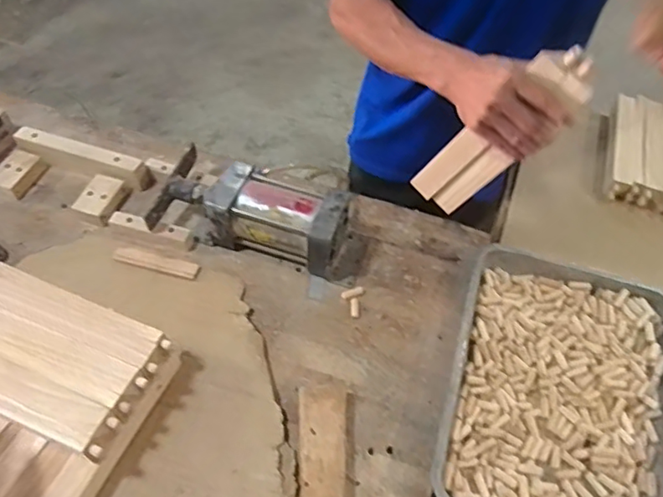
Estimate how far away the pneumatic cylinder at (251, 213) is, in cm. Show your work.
Edges: (166, 182), (367, 247)
Real span: about 31.4 cm
Span in the image = sqrt((367 - 166)^2 + (247 - 182)^2) = 211 px
Focal length: about 560 px
Depth = focal length * real span / span in the image = 560 * 31.4 / 211 = 83.3 cm
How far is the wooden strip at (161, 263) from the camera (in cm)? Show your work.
Edges: (114, 250), (198, 273)
Real span: about 12.7 cm
Span in the image = sqrt((198 - 114)^2 + (273 - 250)^2) = 87 px
Depth = focal length * real span / span in the image = 560 * 12.7 / 87 = 81.7 cm
